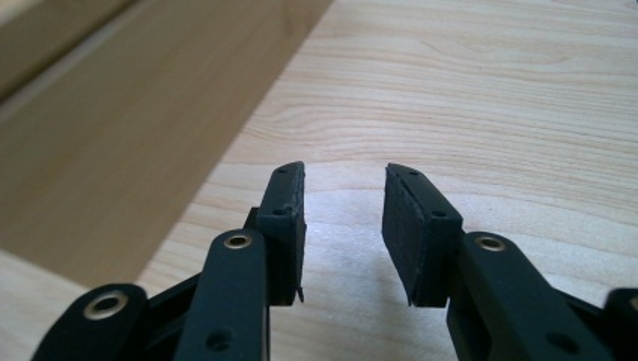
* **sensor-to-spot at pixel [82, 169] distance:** 9.6 centimetres
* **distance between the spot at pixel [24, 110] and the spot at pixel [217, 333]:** 7.5 centimetres
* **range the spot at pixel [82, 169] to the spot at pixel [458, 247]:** 10.5 centimetres
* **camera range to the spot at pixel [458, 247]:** 7.1 centimetres
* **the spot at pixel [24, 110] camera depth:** 7.8 centimetres
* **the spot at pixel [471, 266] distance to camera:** 6.3 centimetres
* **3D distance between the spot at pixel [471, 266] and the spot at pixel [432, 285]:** 1.4 centimetres
